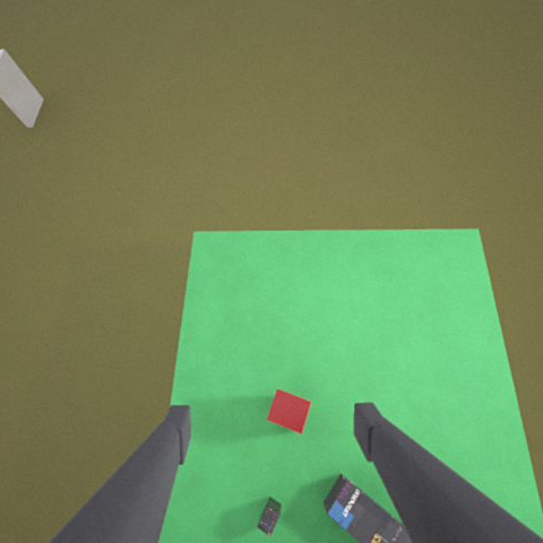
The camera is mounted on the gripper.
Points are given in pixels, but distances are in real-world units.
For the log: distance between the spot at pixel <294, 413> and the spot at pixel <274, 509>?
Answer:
15.9cm
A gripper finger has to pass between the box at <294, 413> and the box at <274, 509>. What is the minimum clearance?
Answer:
11.0cm
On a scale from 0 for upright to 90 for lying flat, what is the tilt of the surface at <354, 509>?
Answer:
90 deg
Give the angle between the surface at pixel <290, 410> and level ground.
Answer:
0 deg
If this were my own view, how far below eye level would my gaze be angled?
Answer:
67 deg
